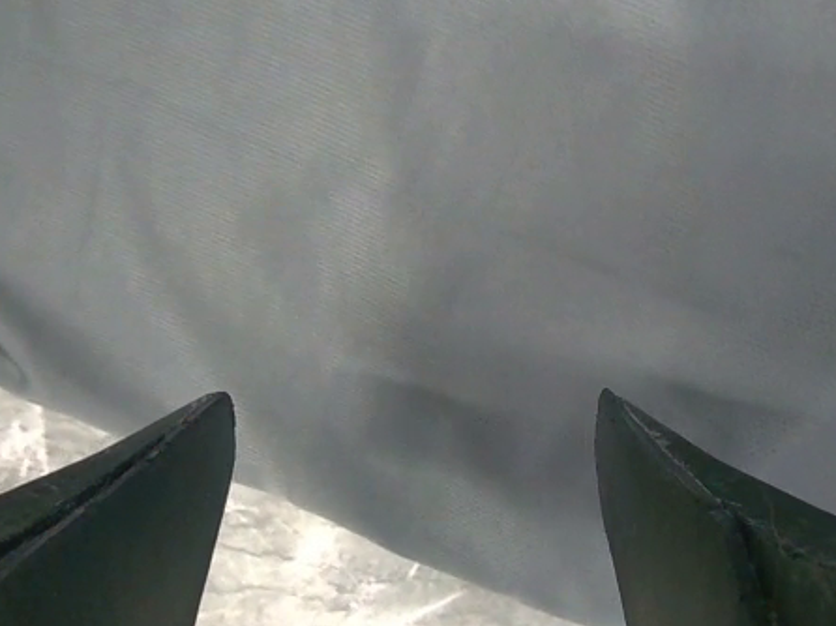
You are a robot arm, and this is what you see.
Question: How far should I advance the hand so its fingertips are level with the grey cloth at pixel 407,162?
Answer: ~58 millimeters

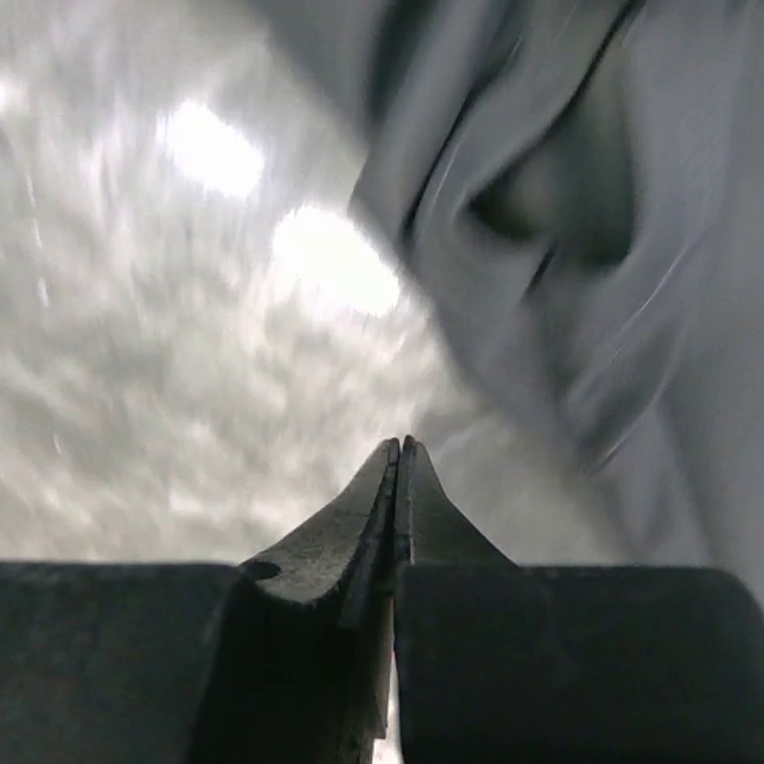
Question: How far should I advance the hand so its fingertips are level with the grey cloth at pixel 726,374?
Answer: ~11 millimeters

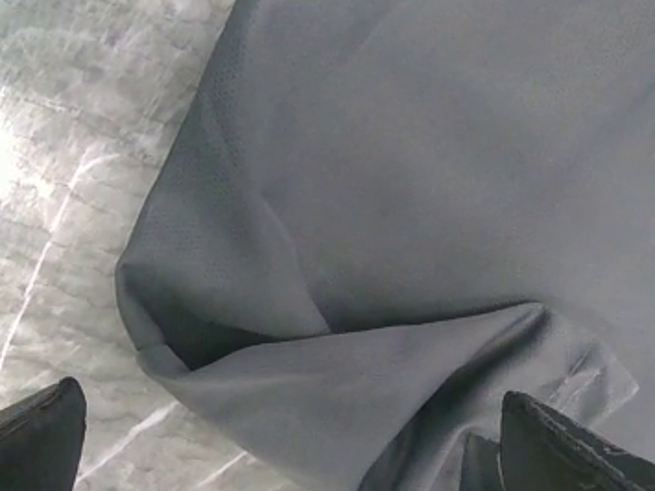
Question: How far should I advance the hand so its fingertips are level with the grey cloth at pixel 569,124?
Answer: ~98 millimeters

